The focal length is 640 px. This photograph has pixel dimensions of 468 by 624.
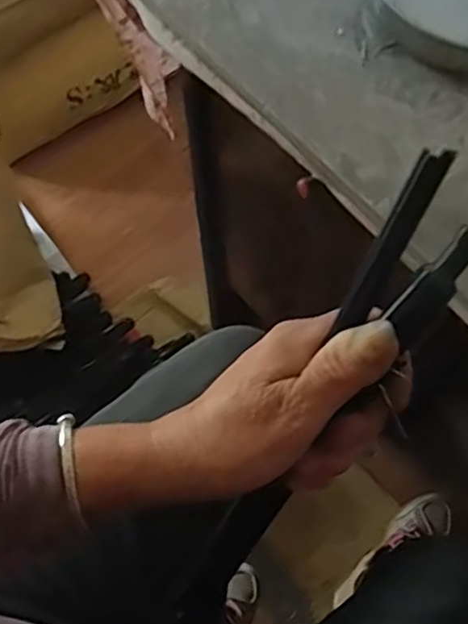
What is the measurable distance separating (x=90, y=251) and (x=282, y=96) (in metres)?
0.946

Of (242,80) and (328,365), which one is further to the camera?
(242,80)

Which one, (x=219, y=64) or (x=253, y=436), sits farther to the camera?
(x=219, y=64)

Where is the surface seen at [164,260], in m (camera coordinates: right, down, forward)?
(-0.138, -0.097, 1.318)

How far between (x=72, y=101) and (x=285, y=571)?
38.03 inches

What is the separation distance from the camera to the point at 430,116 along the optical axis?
0.414 metres

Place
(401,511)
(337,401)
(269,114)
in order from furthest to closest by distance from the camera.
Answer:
(401,511) > (269,114) > (337,401)

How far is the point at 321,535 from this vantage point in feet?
3.317

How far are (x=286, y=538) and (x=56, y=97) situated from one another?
0.936 metres

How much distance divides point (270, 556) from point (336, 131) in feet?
2.420

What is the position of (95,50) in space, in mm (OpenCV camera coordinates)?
(-255, -478, 1281)

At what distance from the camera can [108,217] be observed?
131.7cm

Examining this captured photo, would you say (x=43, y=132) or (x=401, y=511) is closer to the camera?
(x=401, y=511)

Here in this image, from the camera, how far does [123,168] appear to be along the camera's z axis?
1.448m

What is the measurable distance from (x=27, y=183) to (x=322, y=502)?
2.730 feet

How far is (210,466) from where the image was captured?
0.269 meters

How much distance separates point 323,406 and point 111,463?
9.6 centimetres

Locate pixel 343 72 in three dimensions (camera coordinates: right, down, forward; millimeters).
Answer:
(70, -150, 432)

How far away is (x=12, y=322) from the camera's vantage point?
1053 millimetres

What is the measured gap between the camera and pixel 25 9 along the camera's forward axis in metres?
1.173

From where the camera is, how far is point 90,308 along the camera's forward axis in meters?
1.200

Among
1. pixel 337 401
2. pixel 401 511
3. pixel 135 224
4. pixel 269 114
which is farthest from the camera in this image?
pixel 135 224

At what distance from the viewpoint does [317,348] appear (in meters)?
0.271
